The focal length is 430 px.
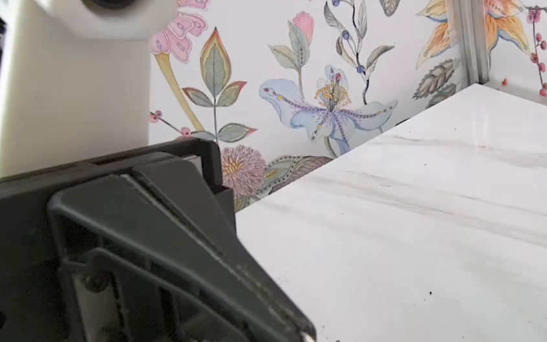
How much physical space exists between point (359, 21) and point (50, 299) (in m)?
0.622

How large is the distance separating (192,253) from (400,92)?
2.222 ft

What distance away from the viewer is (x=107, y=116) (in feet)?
0.496

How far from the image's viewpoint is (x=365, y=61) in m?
0.698

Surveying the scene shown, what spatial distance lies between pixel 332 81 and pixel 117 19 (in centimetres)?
59.0

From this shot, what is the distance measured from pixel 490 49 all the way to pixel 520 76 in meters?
0.074

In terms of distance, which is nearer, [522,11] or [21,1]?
[21,1]

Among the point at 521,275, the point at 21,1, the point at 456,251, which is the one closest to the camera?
the point at 21,1

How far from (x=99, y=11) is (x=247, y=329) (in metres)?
0.089

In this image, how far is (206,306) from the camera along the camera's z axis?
0.115 m

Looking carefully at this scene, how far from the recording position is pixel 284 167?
0.721 meters

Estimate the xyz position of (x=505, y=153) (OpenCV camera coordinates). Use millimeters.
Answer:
(301, -22, 526)

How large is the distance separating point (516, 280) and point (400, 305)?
110 millimetres

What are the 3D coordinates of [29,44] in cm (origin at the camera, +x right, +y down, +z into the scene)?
(-6.3, -3.1, 12.8)

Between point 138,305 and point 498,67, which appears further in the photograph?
point 498,67

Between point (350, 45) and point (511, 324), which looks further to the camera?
point (350, 45)

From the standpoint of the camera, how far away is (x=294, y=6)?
640 mm

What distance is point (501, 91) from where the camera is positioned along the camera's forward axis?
0.653 metres

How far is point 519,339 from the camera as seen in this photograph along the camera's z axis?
322mm

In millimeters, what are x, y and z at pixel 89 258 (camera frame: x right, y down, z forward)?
(-49, 23, 127)

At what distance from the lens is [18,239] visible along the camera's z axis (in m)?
0.128

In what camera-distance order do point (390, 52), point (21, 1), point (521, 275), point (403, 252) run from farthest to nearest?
point (390, 52), point (403, 252), point (521, 275), point (21, 1)

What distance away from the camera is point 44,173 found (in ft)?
0.458
